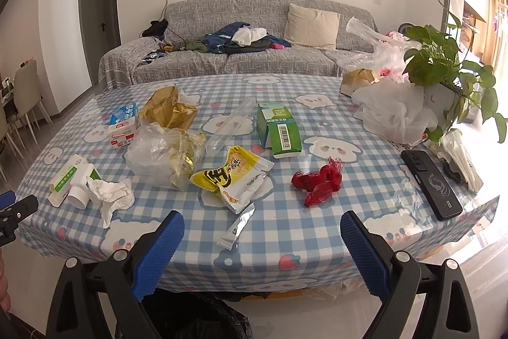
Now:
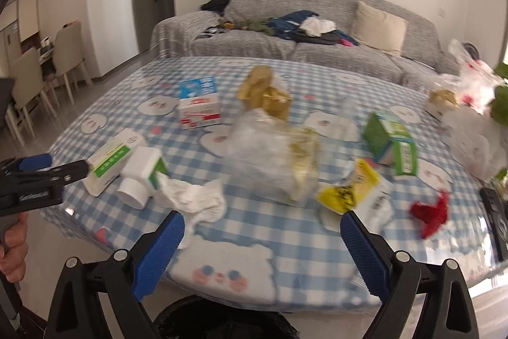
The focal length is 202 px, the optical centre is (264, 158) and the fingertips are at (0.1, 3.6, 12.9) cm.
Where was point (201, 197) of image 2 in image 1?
[114, 190]
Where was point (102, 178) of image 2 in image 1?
[60, 193]
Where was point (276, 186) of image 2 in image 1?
[162, 177]
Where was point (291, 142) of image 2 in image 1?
[172, 143]
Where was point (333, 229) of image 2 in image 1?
[211, 204]
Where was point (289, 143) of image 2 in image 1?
[169, 144]
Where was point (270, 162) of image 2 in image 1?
[153, 160]
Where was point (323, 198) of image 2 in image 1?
[196, 181]
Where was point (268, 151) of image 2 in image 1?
[151, 152]
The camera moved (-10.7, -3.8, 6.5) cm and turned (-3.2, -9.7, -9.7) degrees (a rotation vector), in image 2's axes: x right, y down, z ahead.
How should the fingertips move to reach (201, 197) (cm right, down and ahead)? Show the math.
In image 1: (114, 190)
Lens distortion: too large to triangulate
Depth ≈ 17.4 cm
Right of the camera ≈ -5.6 cm
Down from the camera ≈ 3.5 cm
From the fingertips = (right, down, depth) − fingertips = (-5.6, 3.5, 17.4) − (0.1, 3.6, 12.9) = (-5.7, -0.1, 4.5) cm
Between the fingers? no
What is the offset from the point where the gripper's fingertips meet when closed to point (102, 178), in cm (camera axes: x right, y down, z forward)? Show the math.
In image 1: (60, 193)
Lens distortion: too large to triangulate
Depth ≈ 20.5 cm
Right of the camera ≈ -21.7 cm
Down from the camera ≈ 2.7 cm
From the fingertips = (right, down, depth) − fingertips = (-21.7, 2.7, 20.5) − (0.1, 3.6, 12.9) = (-21.8, -0.9, 7.6) cm
Between the fingers? no
